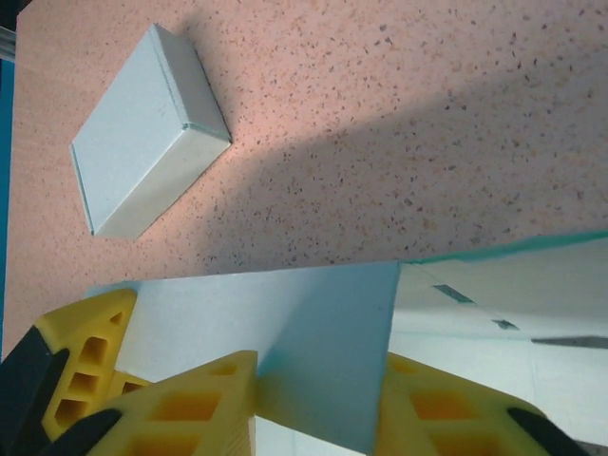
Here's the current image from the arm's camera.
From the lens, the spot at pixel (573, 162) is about 162 millimeters away.
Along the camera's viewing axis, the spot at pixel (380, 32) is 219 millimeters out.
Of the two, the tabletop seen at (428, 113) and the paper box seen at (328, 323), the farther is the tabletop.
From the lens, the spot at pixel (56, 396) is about 136 millimeters away.
